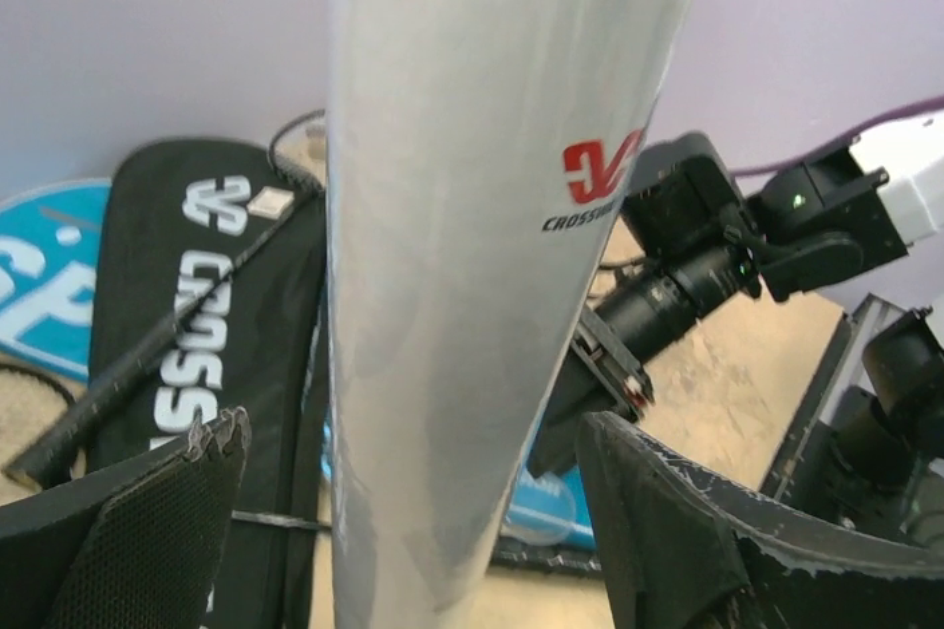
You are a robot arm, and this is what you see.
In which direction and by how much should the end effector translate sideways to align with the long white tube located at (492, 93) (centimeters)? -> 1.3 cm right.
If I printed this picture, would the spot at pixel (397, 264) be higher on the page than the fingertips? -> Yes.
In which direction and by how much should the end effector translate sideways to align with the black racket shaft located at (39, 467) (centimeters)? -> 26.5 cm left.
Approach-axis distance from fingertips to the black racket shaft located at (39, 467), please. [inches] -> Approximately 4.0 in.
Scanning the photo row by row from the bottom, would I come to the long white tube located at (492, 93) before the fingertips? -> No.
